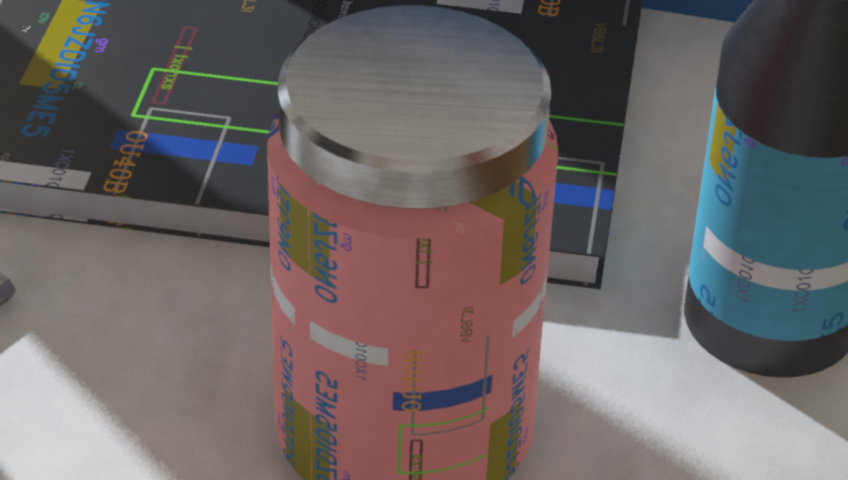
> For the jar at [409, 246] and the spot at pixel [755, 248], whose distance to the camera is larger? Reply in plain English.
The spot at pixel [755, 248] is further away.
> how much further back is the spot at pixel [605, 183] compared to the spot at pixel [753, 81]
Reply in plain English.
About 10.0 cm further away.
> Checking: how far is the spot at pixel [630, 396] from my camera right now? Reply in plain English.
60.9 cm or so.
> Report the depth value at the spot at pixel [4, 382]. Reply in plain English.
Somewhere near 60.6 cm.
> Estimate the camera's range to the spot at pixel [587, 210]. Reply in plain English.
Looks like 65.0 cm.
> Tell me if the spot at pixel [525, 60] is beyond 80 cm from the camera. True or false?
False
